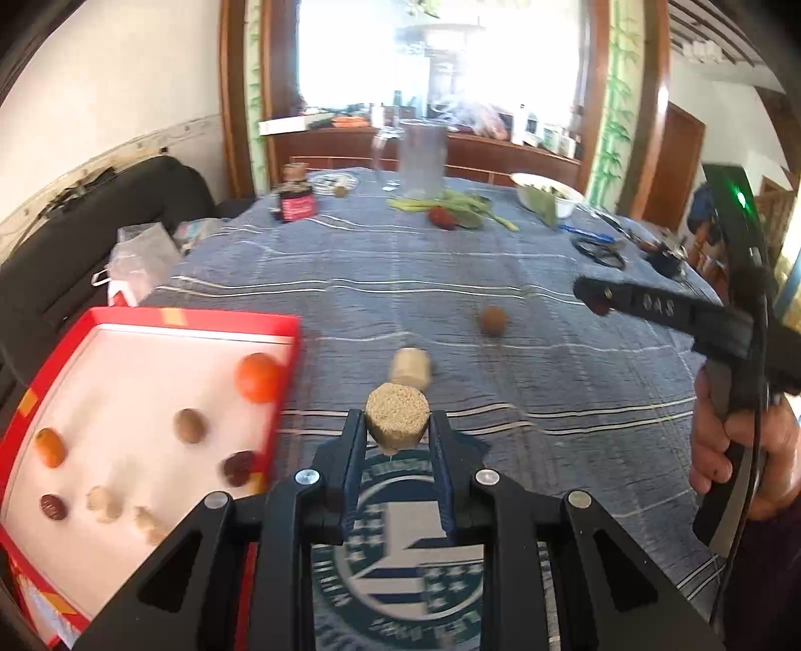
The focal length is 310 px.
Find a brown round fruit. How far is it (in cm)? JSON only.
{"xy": [492, 321], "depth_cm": 24.3}
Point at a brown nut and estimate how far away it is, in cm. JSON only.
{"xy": [190, 426], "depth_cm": 15.0}
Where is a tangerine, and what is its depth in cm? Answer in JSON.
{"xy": [258, 378], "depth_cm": 17.6}
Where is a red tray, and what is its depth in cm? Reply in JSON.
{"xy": [165, 318], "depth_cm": 21.7}
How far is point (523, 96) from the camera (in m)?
0.780
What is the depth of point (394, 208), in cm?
45.7
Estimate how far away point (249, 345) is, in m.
0.225
